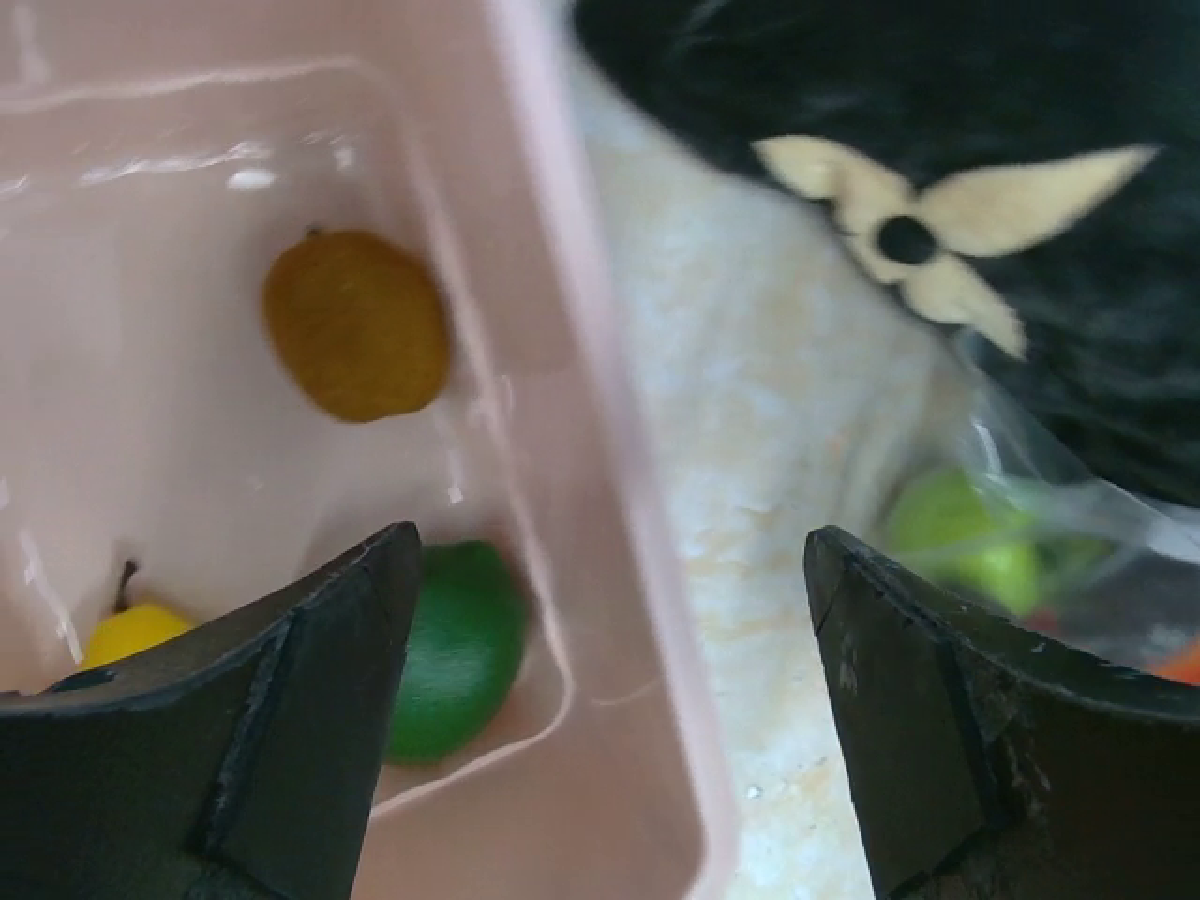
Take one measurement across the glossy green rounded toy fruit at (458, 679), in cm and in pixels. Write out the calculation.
Physical span ≈ 7.9 cm
Opposite edges: (444, 756), (483, 542)
Span in the image = √((483 − 444)² + (756 − 542)²) = 218 px
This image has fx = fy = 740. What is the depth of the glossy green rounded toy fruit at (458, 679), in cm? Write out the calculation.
Distance from the camera = focal length × physical span ÷ span in the image = 740 × 7.9 ÷ 218 = 26.8 cm
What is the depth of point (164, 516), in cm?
26.9
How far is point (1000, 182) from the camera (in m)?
0.27
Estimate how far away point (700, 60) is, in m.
0.27
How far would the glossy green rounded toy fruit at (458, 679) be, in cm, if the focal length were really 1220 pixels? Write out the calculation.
Distance from the camera = focal length × physical span ÷ span in the image = 1220 × 7.9 ÷ 218 = 44.2 cm
